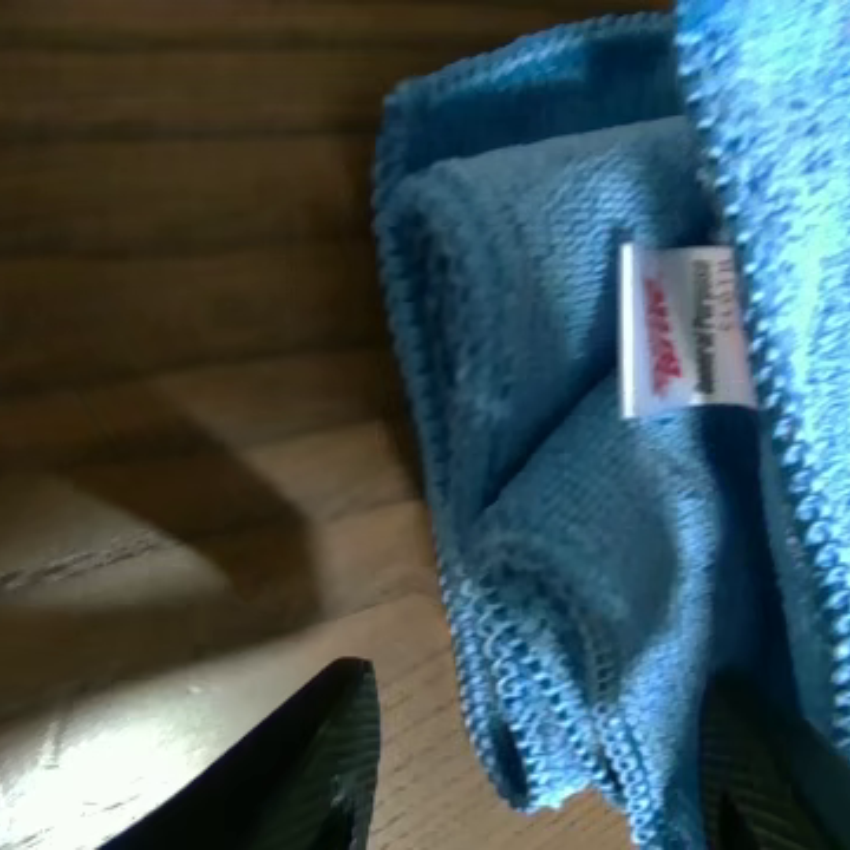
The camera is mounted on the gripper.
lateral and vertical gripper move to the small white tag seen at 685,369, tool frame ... Right 2 cm; up 4 cm.
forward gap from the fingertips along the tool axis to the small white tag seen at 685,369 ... 2 cm.
